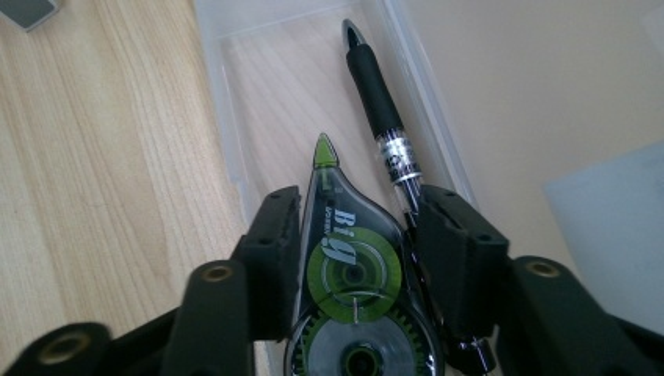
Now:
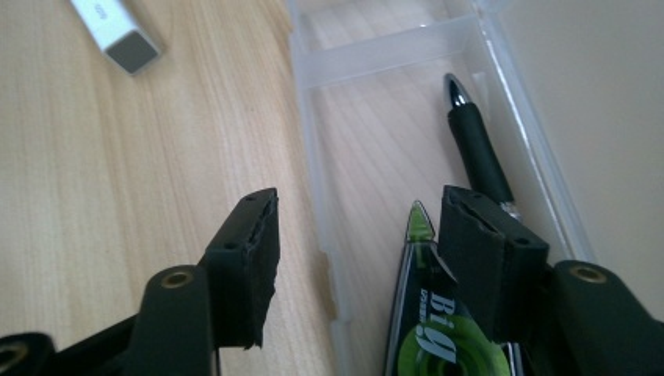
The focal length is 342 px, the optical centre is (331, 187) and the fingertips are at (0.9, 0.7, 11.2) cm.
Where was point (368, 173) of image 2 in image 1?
[278, 115]
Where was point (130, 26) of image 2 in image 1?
out of view
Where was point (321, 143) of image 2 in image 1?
[233, 91]
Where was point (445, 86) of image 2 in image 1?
[344, 31]
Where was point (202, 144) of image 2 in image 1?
[113, 99]
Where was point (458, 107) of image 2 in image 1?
[354, 48]
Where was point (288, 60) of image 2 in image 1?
[194, 10]
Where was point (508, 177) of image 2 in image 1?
[400, 110]
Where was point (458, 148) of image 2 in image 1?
[355, 85]
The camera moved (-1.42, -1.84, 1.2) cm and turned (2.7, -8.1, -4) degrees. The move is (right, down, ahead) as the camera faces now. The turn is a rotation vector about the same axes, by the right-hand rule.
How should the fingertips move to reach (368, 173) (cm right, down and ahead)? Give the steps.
Same point in image 1: (278, 115)
Lens distortion: small
With the camera's turn undone = (278, 115) rotated by (-2.7, 8.1, 4) degrees = (331, 131)
Parallax in y = 131 − 173 = -42 px
Pixels from centre = 131 − 187 = -56 px
Depth = (focal length × move down − pixels from centre × move ahead) / parallax = (342 × (-1.84) − (-56) × 1.2) / (-42) = (-629.28 − (-67.2)) / (-42) = -562.08 / (-42) = 13.4 cm
Right of the camera = (x − centre x) × depth / focal length = (368 − 331) × 13.4 / 342 = 1.4 cm
Down from the camera = (y − centre y) × depth / focal length = (173 − 187) × 13.4 / 342 = -0.5 cm
From the fingertips = (right, down, depth) − fingertips = (1.4, -0.5, 13.4) − (0.9, 0.7, 11.2) = (0.5, -1.2, 2.2) cm
If I closed now, would that point be between the fingertips? no
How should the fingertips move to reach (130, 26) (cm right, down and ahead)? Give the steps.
Same point in image 1: out of view, so can't triangulate
Estimated depth ≈ 15.0 cm
Right of the camera = (x − centre x) × depth / focal length = (130 − 331) × 15.0 / 342 = -8.8 cm
Down from the camera = (y − centre y) × depth / focal length = (26 − 187) × 15.0 / 342 = -7.1 cm
From the fingertips = (right, down, depth) − fingertips = (-8.8, -7.1, 15.0) − (0.9, 0.7, 11.2) = (-9.7, -7.8, 3.8) cm
If I closed now, would that point be between the fingertips? no
